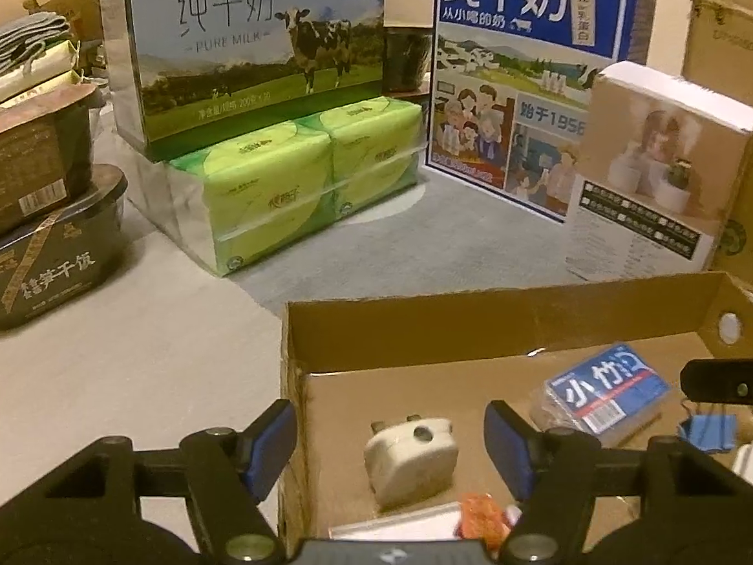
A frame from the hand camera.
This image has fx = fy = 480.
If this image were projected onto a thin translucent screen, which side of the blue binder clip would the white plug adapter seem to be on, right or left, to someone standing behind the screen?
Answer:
right
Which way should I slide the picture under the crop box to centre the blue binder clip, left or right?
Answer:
left
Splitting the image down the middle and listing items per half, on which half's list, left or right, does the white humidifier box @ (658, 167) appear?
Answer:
right
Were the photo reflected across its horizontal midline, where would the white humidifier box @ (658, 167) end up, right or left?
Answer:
right
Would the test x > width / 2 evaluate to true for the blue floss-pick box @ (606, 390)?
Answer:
yes
